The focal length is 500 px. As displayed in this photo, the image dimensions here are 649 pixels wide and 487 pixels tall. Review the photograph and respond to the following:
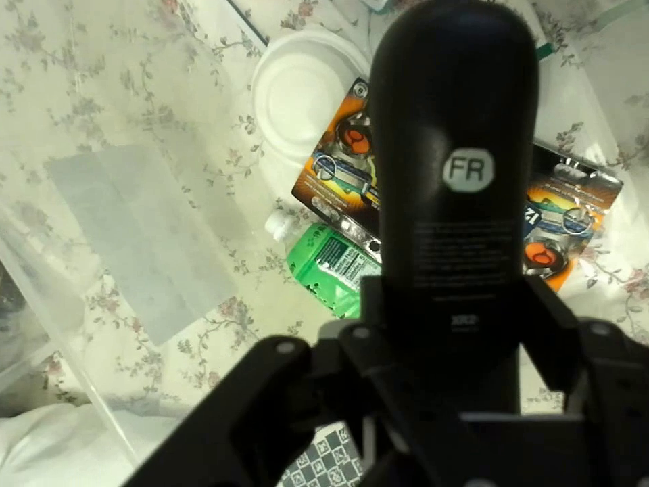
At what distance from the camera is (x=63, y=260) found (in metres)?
0.684

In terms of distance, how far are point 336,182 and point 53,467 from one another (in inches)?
22.26

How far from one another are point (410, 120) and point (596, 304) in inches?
15.50

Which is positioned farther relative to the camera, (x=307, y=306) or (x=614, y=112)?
(x=307, y=306)

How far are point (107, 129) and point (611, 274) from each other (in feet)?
1.823

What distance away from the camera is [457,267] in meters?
0.139

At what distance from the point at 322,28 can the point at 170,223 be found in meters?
0.224

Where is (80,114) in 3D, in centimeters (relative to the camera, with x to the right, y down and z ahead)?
(-28.0, -14.9, 60.0)

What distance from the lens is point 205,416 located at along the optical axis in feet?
0.317

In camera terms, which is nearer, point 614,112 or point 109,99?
point 614,112

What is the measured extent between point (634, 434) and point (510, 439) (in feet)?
0.067

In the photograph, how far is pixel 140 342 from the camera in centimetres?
69.1

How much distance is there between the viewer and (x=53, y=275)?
2.288 ft

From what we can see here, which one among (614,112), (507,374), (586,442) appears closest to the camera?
(586,442)

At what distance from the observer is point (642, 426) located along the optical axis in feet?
0.262

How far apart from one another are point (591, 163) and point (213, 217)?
394 mm

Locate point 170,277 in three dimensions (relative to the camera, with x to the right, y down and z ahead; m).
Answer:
(-0.125, 0.028, 0.416)

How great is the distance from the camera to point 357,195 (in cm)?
45.0

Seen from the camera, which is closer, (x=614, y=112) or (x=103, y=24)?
(x=614, y=112)

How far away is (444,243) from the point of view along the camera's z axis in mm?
137

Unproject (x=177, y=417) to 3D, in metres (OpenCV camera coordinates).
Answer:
(-0.205, 0.244, 0.713)

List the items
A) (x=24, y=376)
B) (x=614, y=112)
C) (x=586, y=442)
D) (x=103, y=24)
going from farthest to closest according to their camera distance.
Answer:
(x=24, y=376) > (x=103, y=24) > (x=614, y=112) > (x=586, y=442)

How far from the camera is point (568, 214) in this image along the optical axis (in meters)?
0.407
